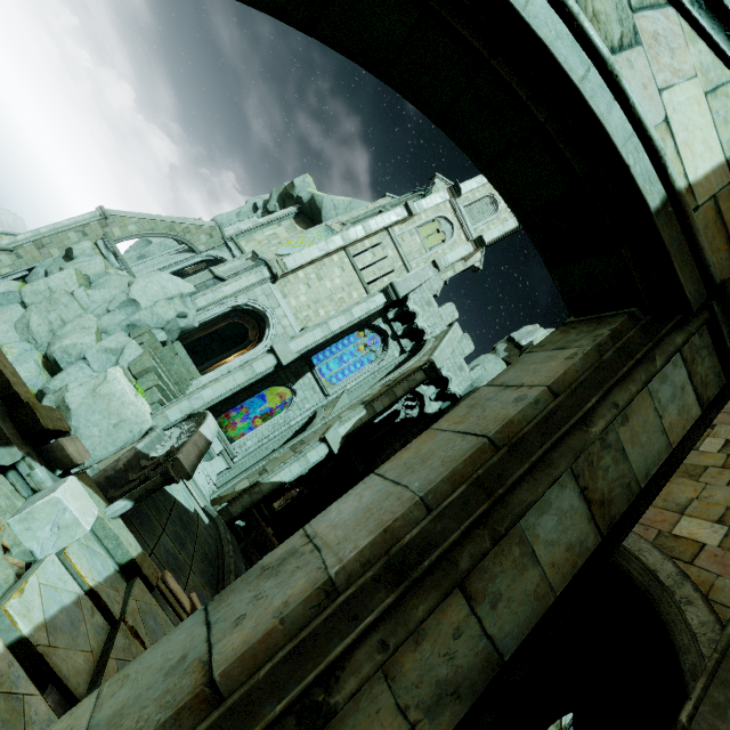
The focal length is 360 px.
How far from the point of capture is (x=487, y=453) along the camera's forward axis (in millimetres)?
1694

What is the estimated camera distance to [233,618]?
4.67ft

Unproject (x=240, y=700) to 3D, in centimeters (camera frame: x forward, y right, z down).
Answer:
(118, -40, 109)

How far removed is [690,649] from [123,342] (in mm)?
17768

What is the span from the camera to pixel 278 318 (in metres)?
20.4

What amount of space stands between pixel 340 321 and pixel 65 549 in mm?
13300

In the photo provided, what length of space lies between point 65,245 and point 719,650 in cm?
2791

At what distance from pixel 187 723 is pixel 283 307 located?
20.4 meters

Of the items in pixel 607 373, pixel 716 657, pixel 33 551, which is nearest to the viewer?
pixel 607 373

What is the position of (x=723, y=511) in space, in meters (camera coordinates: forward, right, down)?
(5.12, 5.03, 2.06)

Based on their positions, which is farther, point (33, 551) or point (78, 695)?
point (33, 551)

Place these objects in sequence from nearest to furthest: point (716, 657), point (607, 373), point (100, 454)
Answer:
point (607, 373) → point (716, 657) → point (100, 454)

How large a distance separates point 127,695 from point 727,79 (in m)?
4.84

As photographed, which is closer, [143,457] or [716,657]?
[716,657]

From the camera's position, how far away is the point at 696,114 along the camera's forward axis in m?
2.36

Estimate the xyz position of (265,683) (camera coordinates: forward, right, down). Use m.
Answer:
(1.21, -0.33, 1.06)

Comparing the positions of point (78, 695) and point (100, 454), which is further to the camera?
point (100, 454)

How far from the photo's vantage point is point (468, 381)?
24.5 m

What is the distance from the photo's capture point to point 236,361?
19.6 meters

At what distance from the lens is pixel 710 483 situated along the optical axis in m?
5.62

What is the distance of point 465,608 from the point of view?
1.41 metres

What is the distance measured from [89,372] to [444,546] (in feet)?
56.3

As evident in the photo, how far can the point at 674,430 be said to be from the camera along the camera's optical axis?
205 centimetres
